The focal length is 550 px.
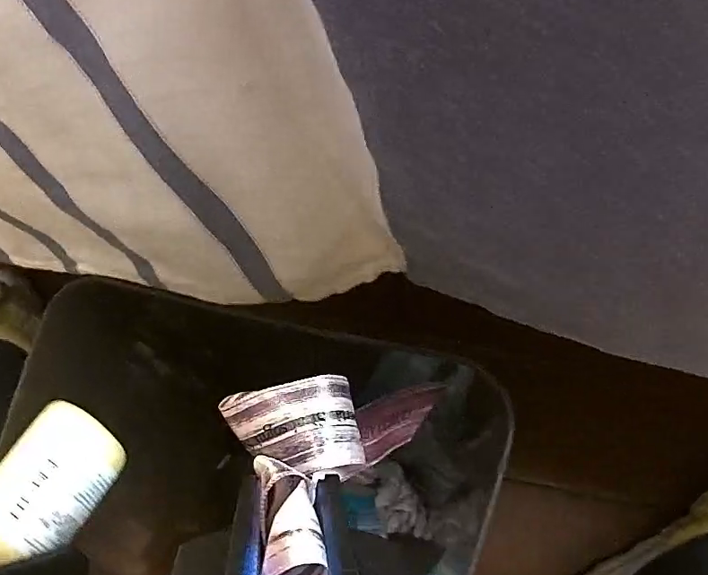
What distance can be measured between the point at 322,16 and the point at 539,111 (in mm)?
36

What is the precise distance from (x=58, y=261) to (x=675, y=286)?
230mm

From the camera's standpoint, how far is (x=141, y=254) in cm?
17.7

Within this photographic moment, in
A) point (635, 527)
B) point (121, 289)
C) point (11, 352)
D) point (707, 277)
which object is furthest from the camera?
point (11, 352)

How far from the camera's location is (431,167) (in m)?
0.109

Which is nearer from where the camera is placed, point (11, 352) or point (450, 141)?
point (450, 141)

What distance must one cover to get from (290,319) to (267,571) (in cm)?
11.8

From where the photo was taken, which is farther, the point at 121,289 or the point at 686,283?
the point at 121,289

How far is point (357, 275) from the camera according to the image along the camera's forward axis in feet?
0.573

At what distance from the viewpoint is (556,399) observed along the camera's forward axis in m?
0.376

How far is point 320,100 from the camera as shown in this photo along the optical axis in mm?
96

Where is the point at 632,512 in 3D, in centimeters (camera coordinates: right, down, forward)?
(20.9, 15.4, 34.3)

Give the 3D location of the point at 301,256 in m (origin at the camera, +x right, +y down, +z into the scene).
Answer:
(-0.015, -0.009, 0.156)

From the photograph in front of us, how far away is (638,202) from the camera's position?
0.094 metres

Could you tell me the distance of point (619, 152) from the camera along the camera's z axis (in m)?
0.084

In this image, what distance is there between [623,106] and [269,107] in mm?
61

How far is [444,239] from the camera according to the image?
0.139m
